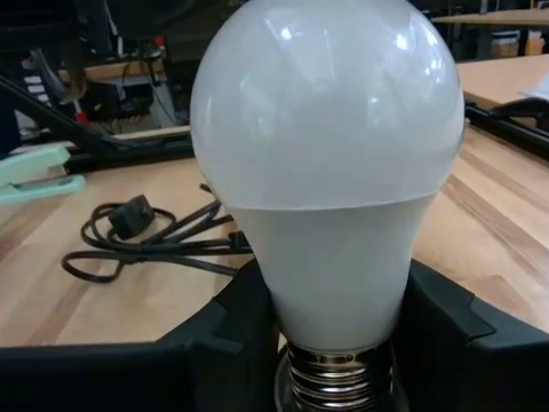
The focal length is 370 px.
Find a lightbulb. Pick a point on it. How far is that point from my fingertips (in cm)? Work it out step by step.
Where the fingertips would meet: at (340, 266), depth ≈ 10.9 cm
Lightbulb: at (326, 101), depth ≈ 6.2 cm
Forward = object depth − fingertip depth = 6.2 − 10.9 = -4.7 cm
Right of the fingertips ≈ -0.7 cm
Down from the fingertips ≈ -3.5 cm
Distance = √(forward² + right² + down²) = √((-4.7)² + (-0.7)² + (-3.5)²) = 5.9 cm
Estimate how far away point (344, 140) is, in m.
0.063
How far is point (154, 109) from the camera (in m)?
1.971
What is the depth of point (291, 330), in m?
0.086
